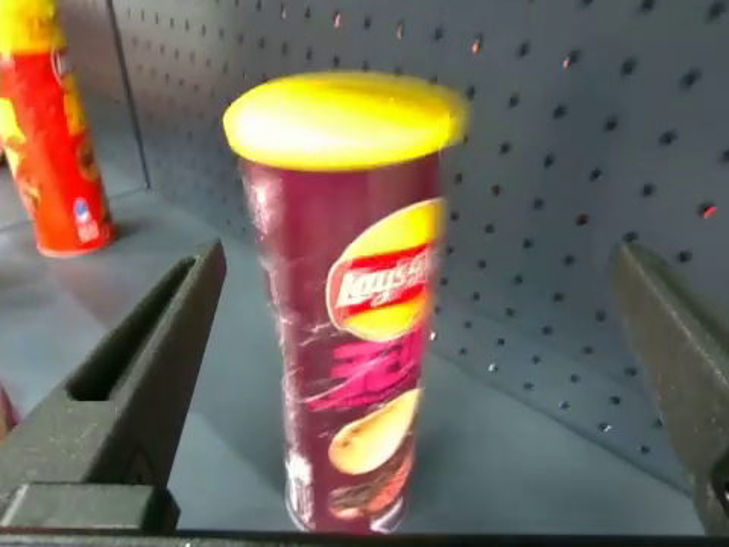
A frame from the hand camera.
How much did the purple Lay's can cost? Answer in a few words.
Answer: Can't tell from the photo.
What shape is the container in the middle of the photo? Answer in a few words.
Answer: A tall cylinder.
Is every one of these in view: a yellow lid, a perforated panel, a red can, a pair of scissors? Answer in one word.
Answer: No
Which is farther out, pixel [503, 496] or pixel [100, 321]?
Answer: pixel [100, 321]
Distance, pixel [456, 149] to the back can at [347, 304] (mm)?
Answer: 185
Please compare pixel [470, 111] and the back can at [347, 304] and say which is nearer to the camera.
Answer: back can at [347, 304]
